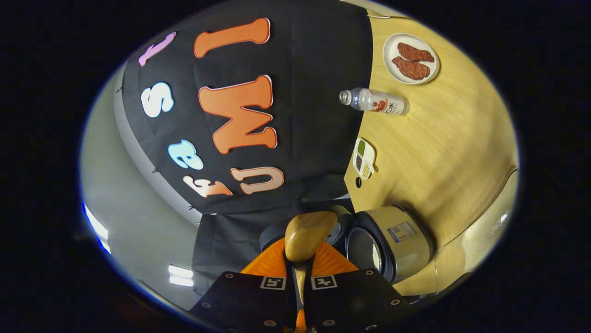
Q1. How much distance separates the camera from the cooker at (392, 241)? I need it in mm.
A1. Close to 198 millimetres.

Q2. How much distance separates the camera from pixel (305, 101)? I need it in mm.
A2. Close to 522 millimetres.

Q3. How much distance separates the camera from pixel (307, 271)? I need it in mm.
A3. Close to 78 millimetres.

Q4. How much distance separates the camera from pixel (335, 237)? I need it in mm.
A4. Close to 360 millimetres.

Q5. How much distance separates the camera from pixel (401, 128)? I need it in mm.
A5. Close to 336 millimetres.

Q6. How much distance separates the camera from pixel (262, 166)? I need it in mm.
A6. Close to 789 millimetres.

